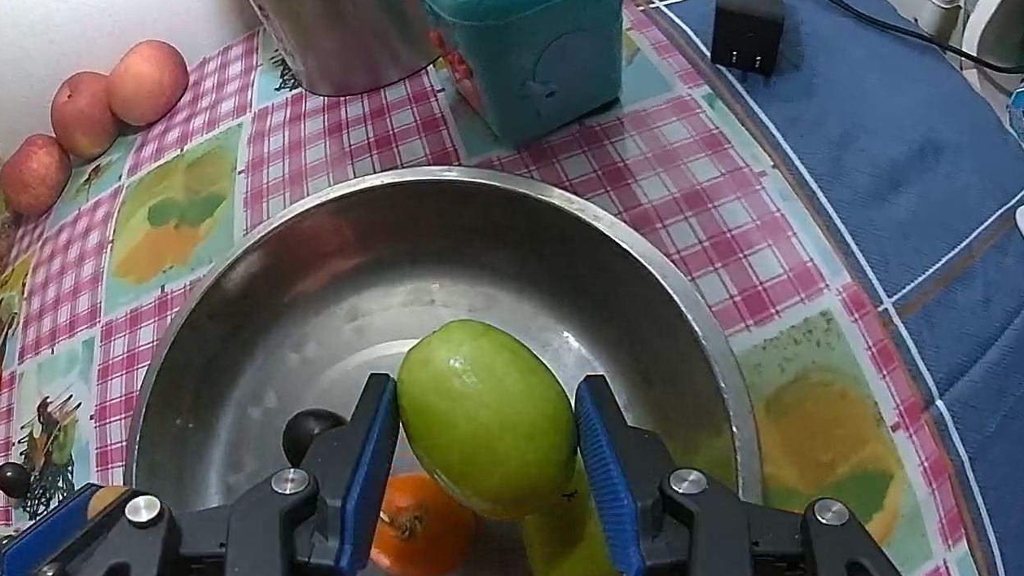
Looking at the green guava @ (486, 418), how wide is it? Approximately 1.5 in
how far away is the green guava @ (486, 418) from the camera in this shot Approximately 4.1 in
